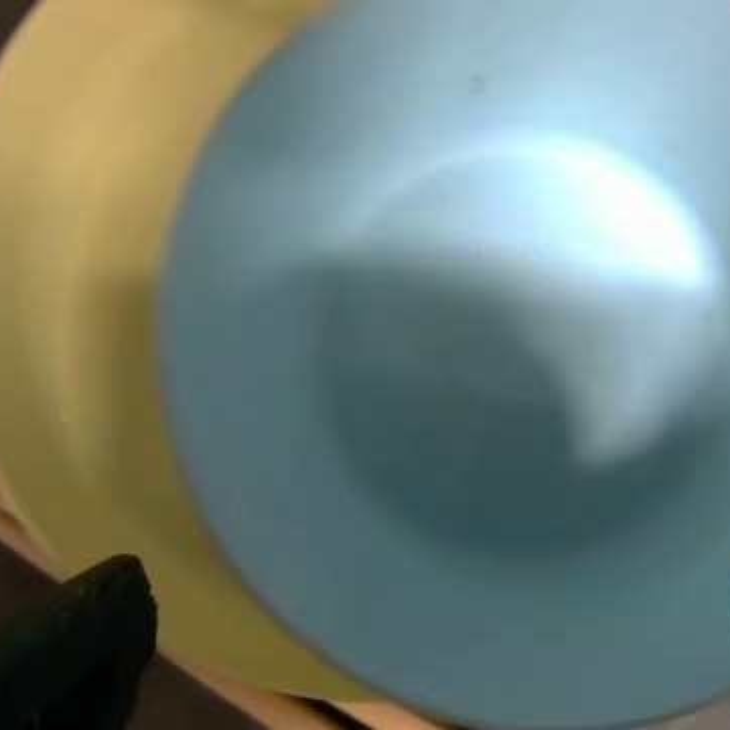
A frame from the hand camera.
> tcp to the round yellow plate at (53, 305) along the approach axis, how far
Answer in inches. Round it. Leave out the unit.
3
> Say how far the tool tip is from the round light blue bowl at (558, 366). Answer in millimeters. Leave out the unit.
66
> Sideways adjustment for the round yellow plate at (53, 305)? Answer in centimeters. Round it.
9 to the left
